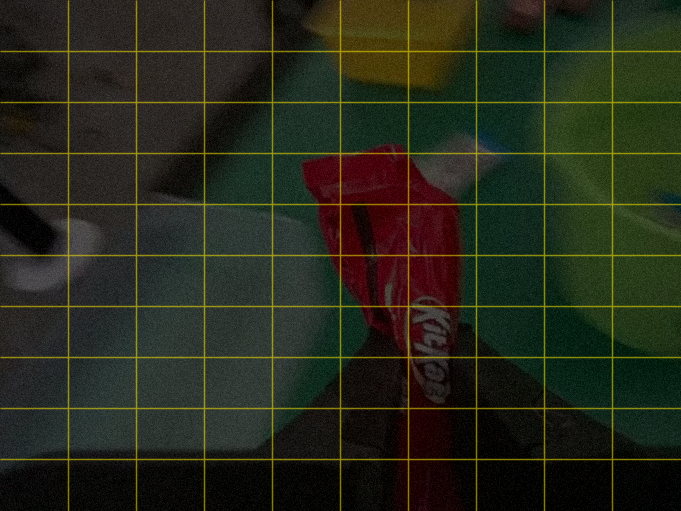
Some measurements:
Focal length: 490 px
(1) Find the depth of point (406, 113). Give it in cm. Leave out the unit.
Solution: 40.7
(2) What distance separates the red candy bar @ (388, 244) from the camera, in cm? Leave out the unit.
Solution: 10.0
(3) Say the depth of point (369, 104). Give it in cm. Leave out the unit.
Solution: 42.6
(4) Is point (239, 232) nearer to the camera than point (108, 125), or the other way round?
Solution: point (239, 232)
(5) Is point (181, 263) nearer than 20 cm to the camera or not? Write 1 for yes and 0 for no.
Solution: 0
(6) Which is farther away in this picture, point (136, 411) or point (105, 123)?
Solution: point (105, 123)
